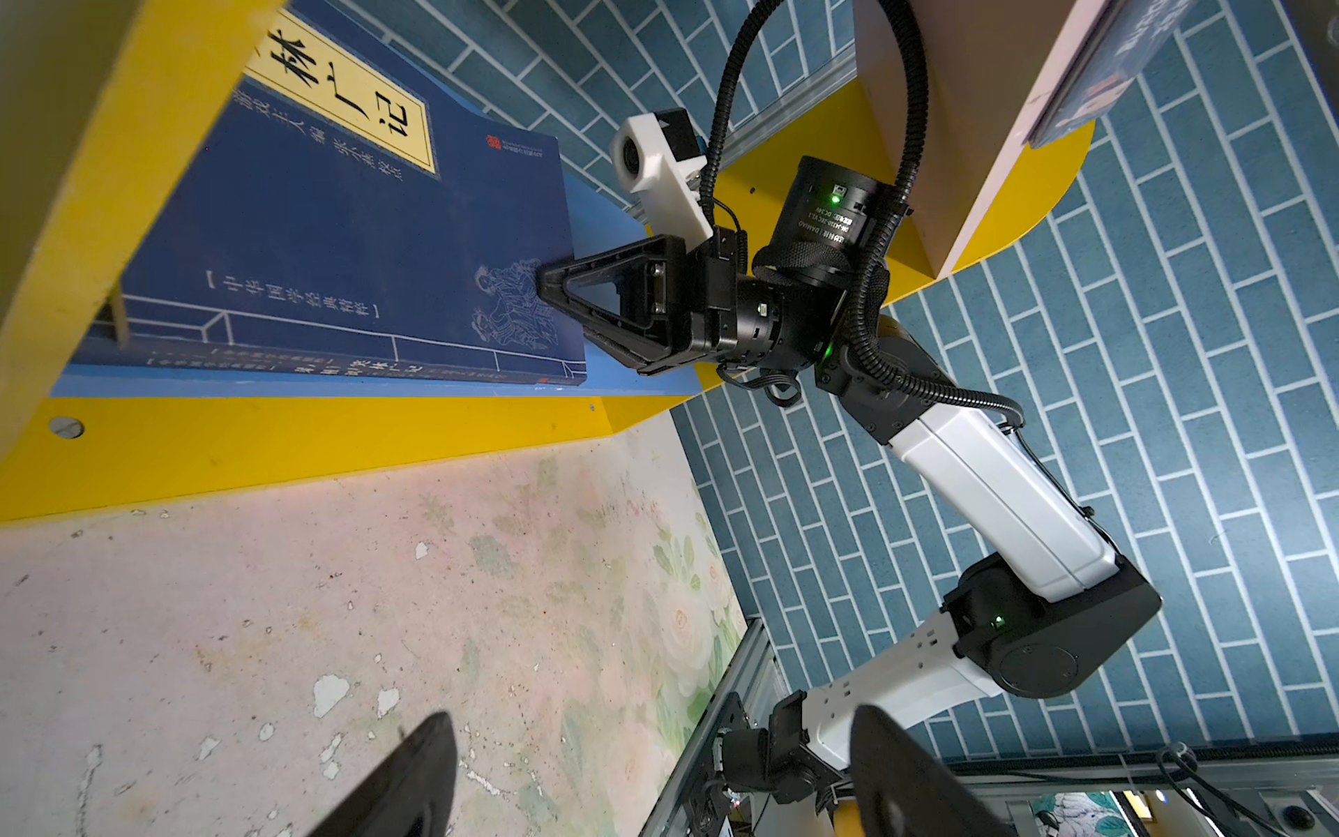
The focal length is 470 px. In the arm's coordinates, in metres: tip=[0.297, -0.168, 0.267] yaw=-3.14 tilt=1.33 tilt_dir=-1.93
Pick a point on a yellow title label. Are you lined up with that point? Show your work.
Yellow title label: at (300, 62)
Spot straight below the gripper: (163, 808)
Offset right in the picture ≈ -0.117 m (measured parallel to the ground, though from here the point appears right of the landing spot)
Offset up in the picture ≈ 0.186 m
Picture right, in the arm's axes = (cos(yaw), sin(yaw)) = (cos(-3.14), sin(-3.14)) = (-1.000, -0.002)
Picture up, in the arm's axes = (-sin(yaw), cos(yaw)) = (0.002, -1.000)
Move = offset right × picture right + offset up × picture up = -0.117 × (-1.000, -0.002) + 0.186 × (0.002, -1.000) = (0.117, -0.186) m
New position = tip + move = (0.297, -0.168) + (0.117, -0.186) = (0.414, -0.354) m
Distance to move = √(0.117² + (-0.186)²) = 0.220 m
Lined up (within 0.02 m)? 0.220 ≥ 0.02, so no
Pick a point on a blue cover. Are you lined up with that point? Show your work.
Blue cover: at (318, 259)
Spot straight below the gripper: (163, 808)
Offset right in the picture ≈ -0.080 m (measured parallel to the ground, though from here the point appears right of the landing spot)
Offset up in the picture ≈ 0.131 m
Picture right, in the arm's axes = (cos(yaw), sin(yaw)) = (cos(-3.14), sin(-3.14)) = (-1.000, -0.002)
Picture up, in the arm's axes = (-sin(yaw), cos(yaw)) = (0.002, -1.000)
Move = offset right × picture right + offset up × picture up = -0.080 × (-1.000, -0.002) + 0.131 × (0.002, -1.000) = (0.080, -0.131) m
New position = tip + move = (0.297, -0.168) + (0.080, -0.131) = (0.377, -0.299) m
Distance to move = √(0.080² + (-0.131)²) = 0.153 m
Lined up (within 0.02 m)? 0.153 ≥ 0.02, so no
